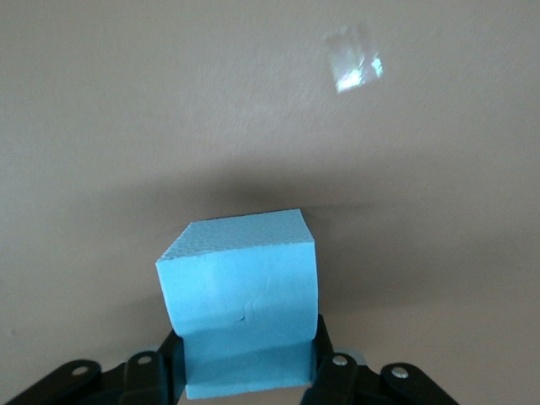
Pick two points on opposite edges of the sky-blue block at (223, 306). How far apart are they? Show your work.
True span ≈ 5.8 cm
Opposite edges: (168, 314), (317, 294)
Span in pixels = √((317 - 168)² + (314 - 294)²) = 150 px
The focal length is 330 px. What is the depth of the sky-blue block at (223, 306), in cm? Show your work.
Distance = focal length · true span / span in pixels = 330 · 5.8 / 150 = 12.8 cm
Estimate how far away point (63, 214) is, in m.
0.187
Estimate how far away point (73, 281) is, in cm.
19.5
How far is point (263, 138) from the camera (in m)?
0.179
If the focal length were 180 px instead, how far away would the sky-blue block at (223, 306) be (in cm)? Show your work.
Distance = focal length · true span / span in pixels = 180 · 5.8 / 150 = 7.0 cm
